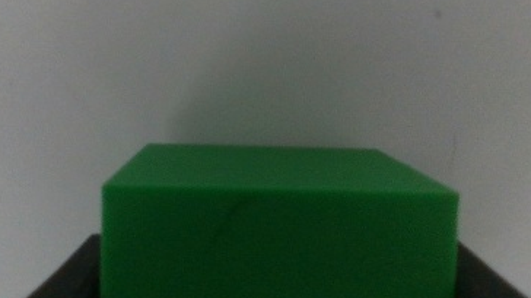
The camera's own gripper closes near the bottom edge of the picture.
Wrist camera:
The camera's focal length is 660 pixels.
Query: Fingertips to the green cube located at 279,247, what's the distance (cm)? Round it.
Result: ~2 centimetres.
